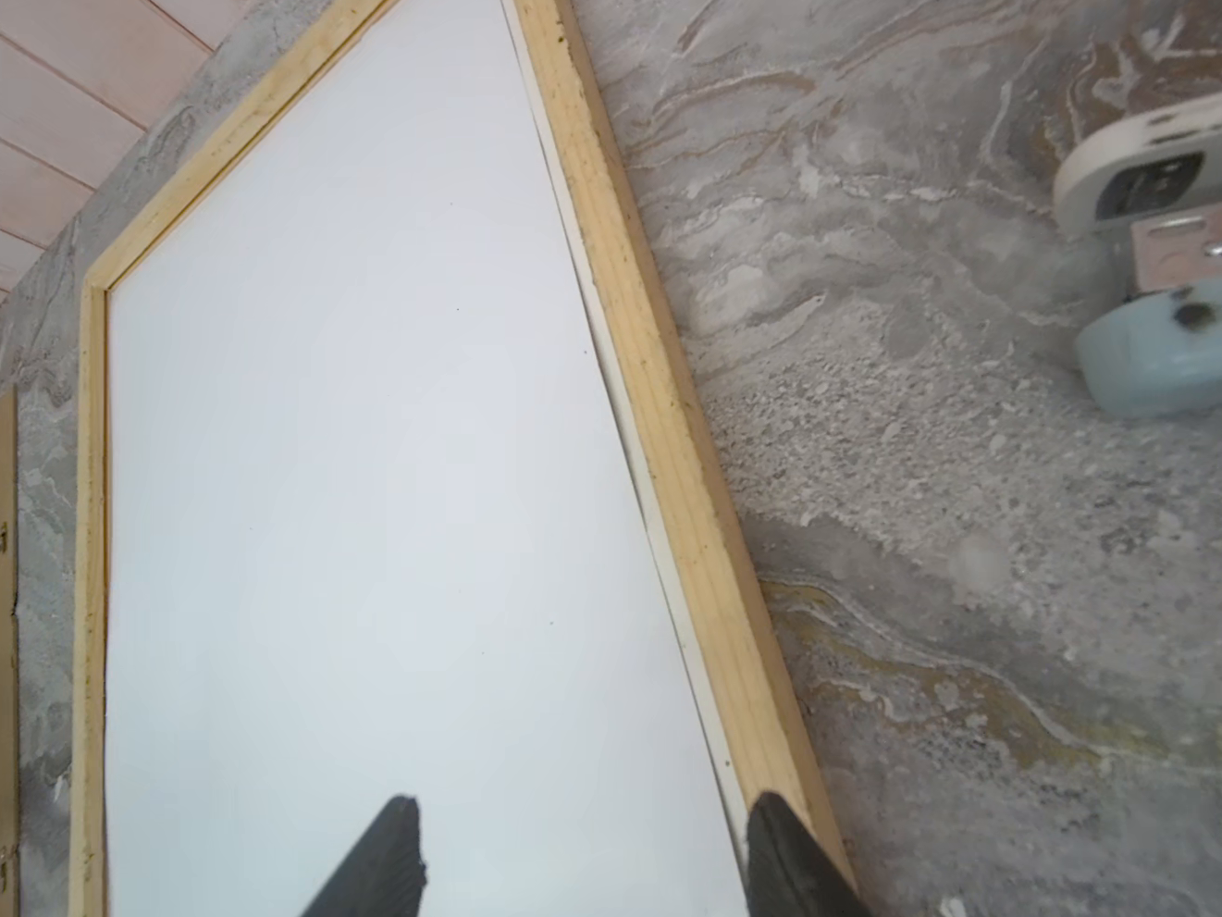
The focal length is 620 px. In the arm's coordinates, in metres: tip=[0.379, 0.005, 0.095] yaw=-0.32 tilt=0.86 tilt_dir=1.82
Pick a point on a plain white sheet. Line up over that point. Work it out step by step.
Plain white sheet: pixel (361, 459)
Going straight down, the gripper lands at: (725, 749)
Offset right in the image ≈ -0.137 m
Offset up in the image ≈ 0.087 m
Image right, in the arm's axes = (cos(yaw), sin(yaw)) = (cos(-0.32), sin(-0.32)) = (0.949, -0.315)
Image up, in the arm's axes = (-sin(yaw), cos(yaw)) = (0.315, 0.949)
Move = offset right × image right + offset up × image up = -0.137 × (0.949, -0.315) + 0.087 × (0.315, 0.949) = (-0.103, 0.126) m
Goal = tip + move = (0.379, 0.005) + (-0.103, 0.126) = (0.276, 0.131) m
Distance to move = √((-0.103)² + 0.126²) = 0.163 m
Lined up before the move (within 0.02 m)? 0.163 ≥ 0.02, so no
